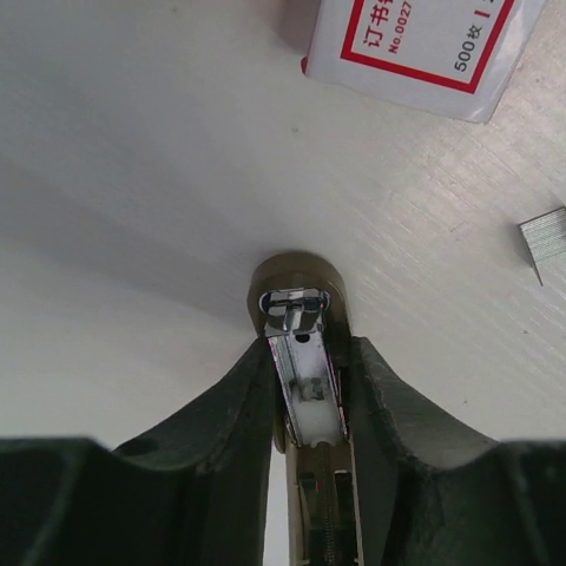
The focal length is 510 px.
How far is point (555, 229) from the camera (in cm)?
13.2
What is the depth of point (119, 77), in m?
0.108
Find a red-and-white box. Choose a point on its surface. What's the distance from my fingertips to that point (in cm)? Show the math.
Where the fingertips would meet: at (311, 346), depth ~ 14.9 cm
Red-and-white box: at (423, 53), depth ~ 9.3 cm
Ahead = object depth - fingertip depth = 9.3 - 14.9 = -5.6 cm
Right of the fingertips ~ 2.1 cm
Down from the fingertips ~ -6.0 cm
Distance = sqrt(ahead**2 + right**2 + down**2) = sqrt((-5.6)**2 + 2.1**2 + (-6.0)**2) = 8.5 cm
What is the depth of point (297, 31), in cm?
10.2
